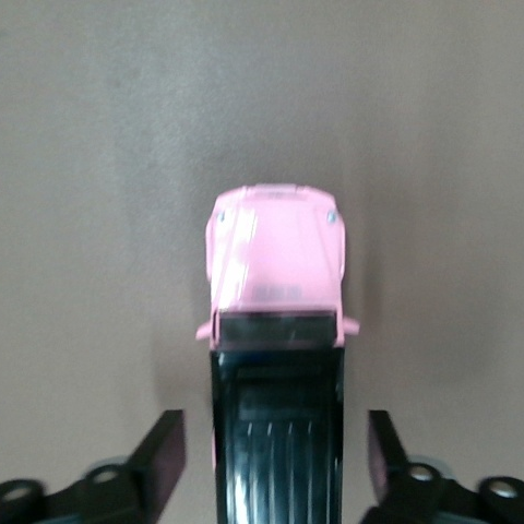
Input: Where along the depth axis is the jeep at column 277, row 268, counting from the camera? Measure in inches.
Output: 5.6
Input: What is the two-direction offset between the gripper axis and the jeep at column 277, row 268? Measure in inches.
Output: 0.1 right and 2.5 up
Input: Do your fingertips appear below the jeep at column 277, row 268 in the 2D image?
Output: yes
